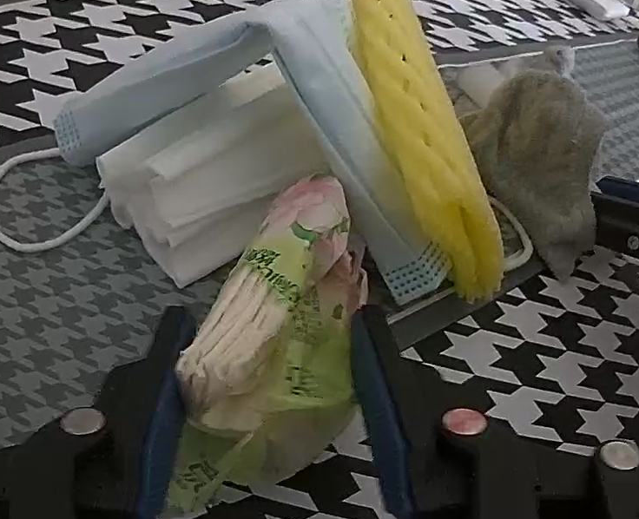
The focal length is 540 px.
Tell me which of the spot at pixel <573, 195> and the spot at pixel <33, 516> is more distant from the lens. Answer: spot at pixel <573, 195>
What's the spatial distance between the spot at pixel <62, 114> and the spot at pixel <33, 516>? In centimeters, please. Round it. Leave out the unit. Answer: 13
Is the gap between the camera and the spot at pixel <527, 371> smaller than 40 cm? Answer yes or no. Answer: Yes.
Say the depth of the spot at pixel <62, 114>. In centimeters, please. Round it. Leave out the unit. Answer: 15
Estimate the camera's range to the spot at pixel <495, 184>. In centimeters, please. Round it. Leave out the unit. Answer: 19
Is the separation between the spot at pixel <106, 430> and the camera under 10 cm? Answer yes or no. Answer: Yes.
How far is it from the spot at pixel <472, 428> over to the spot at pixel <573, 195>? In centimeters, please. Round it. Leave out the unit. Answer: 12
